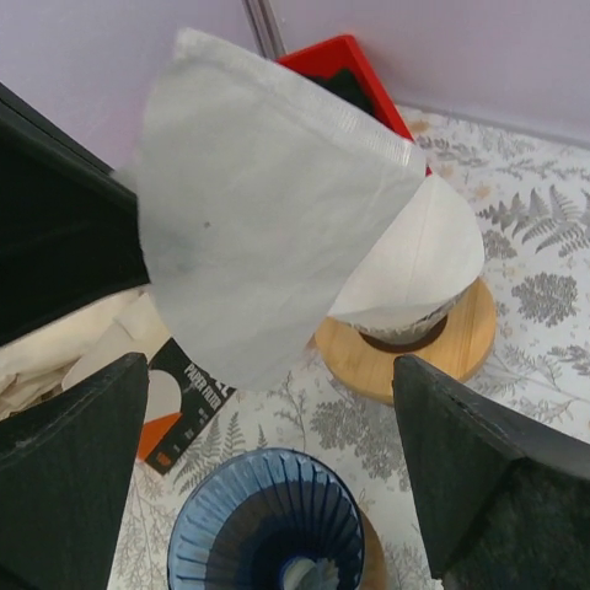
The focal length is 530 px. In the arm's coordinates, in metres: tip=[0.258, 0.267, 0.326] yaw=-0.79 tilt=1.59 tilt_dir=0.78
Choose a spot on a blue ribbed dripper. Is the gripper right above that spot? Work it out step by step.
Blue ribbed dripper: at (268, 519)
Going straight down, the gripper lands at: (357, 514)
Error right in the picture ≈ -0.057 m
Error up in the picture ≈ 0.017 m
Picture right, in the arm's axes = (cos(yaw), sin(yaw)) = (cos(-0.79), sin(-0.79)) = (0.704, -0.710)
Picture up, in the arm's axes = (-sin(yaw), cos(yaw)) = (0.710, 0.704)
Move = error right × picture right + error up × picture up = -0.057 × (0.704, -0.710) + 0.017 × (0.710, 0.704) = (-0.028, 0.052) m
Target = tip + move = (0.258, 0.267) + (-0.028, 0.052) = (0.230, 0.319) m
Length of the move = √((-0.028)² + 0.052²) = 0.059 m
Lined up (within 0.02 m)? 0.059 ≥ 0.02, so no
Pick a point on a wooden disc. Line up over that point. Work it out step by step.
Wooden disc: at (359, 363)
Going straight down, the gripper lands at: (357, 514)
Error right in the picture ≈ 0.003 m
Error up in the picture ≈ 0.111 m
Picture right, in the arm's axes = (cos(yaw), sin(yaw)) = (cos(-0.79), sin(-0.79)) = (0.704, -0.710)
Picture up, in the arm's axes = (-sin(yaw), cos(yaw)) = (0.710, 0.704)
Move = error right × picture right + error up × picture up = 0.003 × (0.704, -0.710) + 0.111 × (0.710, 0.704) = (0.081, 0.076) m
Target = tip + move = (0.258, 0.267) + (0.081, 0.076) = (0.339, 0.343) m
Length of the move = √(0.081² + 0.076²) = 0.111 m
Lined up before moving (within 0.02 m)? 0.111 ≥ 0.02, so no
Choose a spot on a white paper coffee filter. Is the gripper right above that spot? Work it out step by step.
White paper coffee filter: at (417, 240)
Going straight down, the gripper lands at: (357, 514)
Error right in the picture ≈ 0.054 m
Error up in the picture ≈ 0.164 m
Picture right, in the arm's axes = (cos(yaw), sin(yaw)) = (cos(-0.79), sin(-0.79)) = (0.704, -0.710)
Picture up, in the arm's axes = (-sin(yaw), cos(yaw)) = (0.710, 0.704)
Move = error right × picture right + error up × picture up = 0.054 × (0.704, -0.710) + 0.164 × (0.710, 0.704) = (0.154, 0.077) m
Target = tip + move = (0.258, 0.267) + (0.154, 0.077) = (0.412, 0.344) m
Length of the move = √(0.154² + 0.077²) = 0.172 m
Lined up (within 0.02 m)? 0.172 ≥ 0.02, so no
